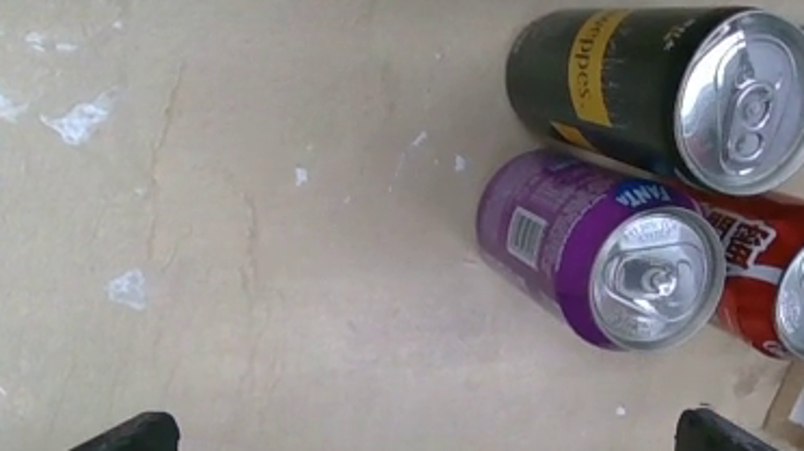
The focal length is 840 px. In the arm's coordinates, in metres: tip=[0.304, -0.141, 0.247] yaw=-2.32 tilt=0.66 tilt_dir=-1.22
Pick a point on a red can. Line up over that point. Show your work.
Red can: at (802, 275)
Where the gripper would land: (264, 219)
Gap right in the picture ≈ 0.186 m
Gap up in the picture ≈ -0.013 m
Picture right, in the arm's axes = (cos(yaw), sin(yaw)) = (cos(-2.32), sin(-2.32)) = (-0.681, -0.732)
Picture up, in the arm's axes = (-sin(yaw), cos(yaw)) = (0.732, -0.681)
Move = gap right * picture right + gap up * picture up = 0.186 * (-0.681, -0.732) + (-0.013) * (0.732, -0.681) = (-0.136, -0.127) m
Target = tip + move = (0.304, -0.141) + (-0.136, -0.127) = (0.168, -0.268) m
Distance to move = sqrt((-0.136)^2 + (-0.127)^2) = 0.186 m
Lined up before the move (within 0.02 m)? 0.186 >= 0.02, so no
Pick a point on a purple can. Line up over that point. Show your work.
Purple can: at (612, 249)
Where the gripper would land: (264, 219)
Gap right in the picture ≈ 0.103 m
Gap up in the picture ≈ 0.002 m
Picture right, in the arm's axes = (cos(yaw), sin(yaw)) = (cos(-2.32), sin(-2.32)) = (-0.681, -0.732)
Picture up, in the arm's axes = (-sin(yaw), cos(yaw)) = (0.732, -0.681)
Move = gap right * picture right + gap up * picture up = 0.103 * (-0.681, -0.732) + 0.002 * (0.732, -0.681) = (-0.069, -0.077) m
Target = tip + move = (0.304, -0.141) + (-0.069, -0.077) = (0.235, -0.218) m
Distance to move = sqrt((-0.069)^2 + (-0.077)^2) = 0.103 m
Lined up before the move (within 0.02 m)? 0.103 >= 0.02, so no
